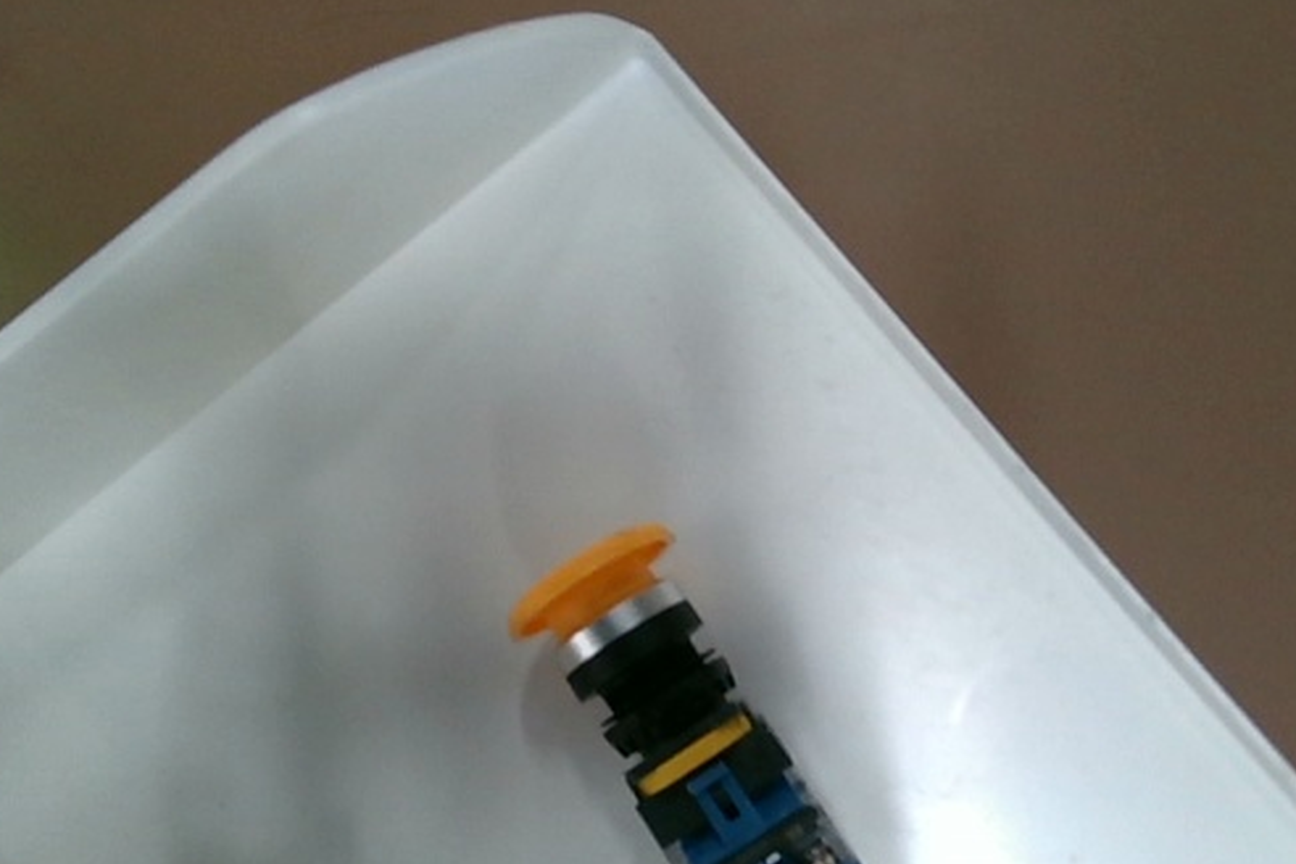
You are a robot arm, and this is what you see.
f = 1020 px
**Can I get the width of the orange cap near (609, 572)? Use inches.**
0.5 in

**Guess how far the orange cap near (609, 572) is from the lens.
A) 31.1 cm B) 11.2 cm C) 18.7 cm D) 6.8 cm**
C

